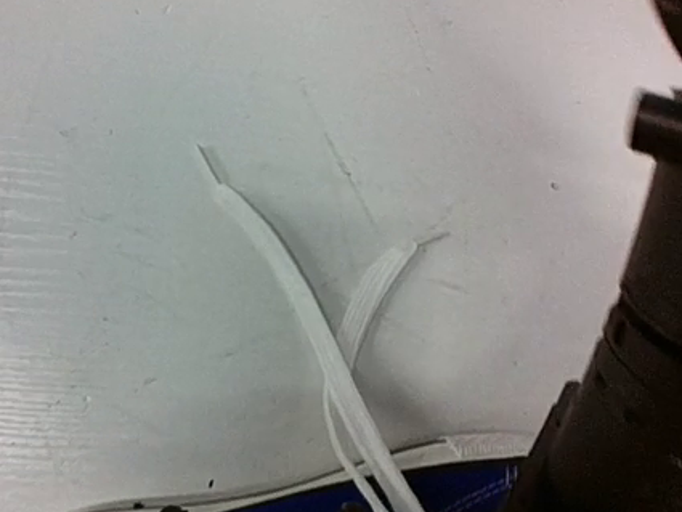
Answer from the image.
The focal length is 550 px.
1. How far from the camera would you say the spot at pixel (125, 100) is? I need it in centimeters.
About 19.9 cm from the camera.
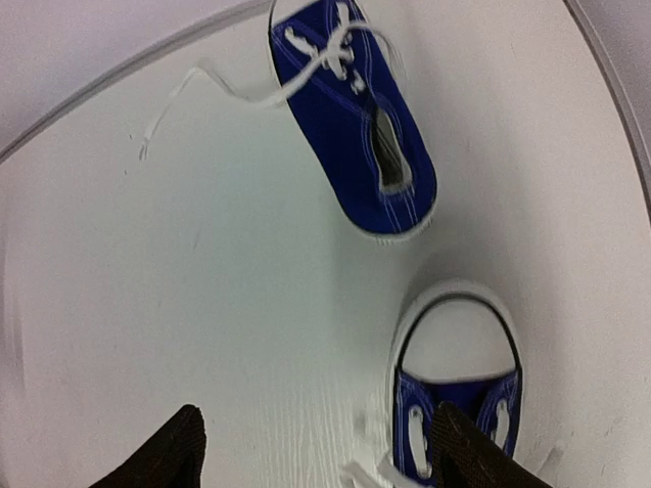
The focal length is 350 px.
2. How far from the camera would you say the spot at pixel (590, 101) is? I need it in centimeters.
About 20.8 cm from the camera.
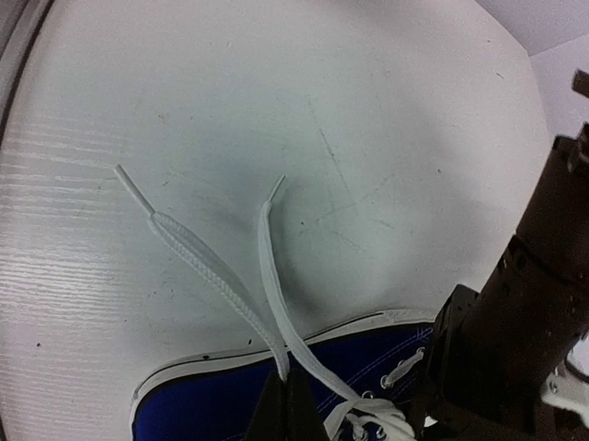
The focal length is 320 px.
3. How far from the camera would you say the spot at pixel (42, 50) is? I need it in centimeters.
About 13.6 cm from the camera.
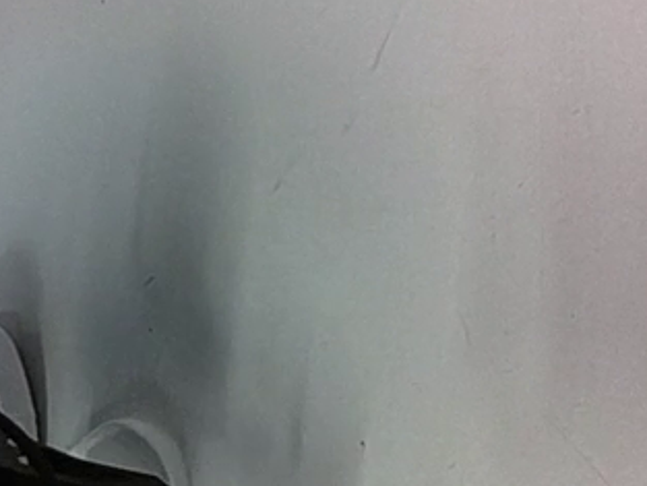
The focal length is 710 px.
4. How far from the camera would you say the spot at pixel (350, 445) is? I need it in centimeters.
About 26.2 cm from the camera.
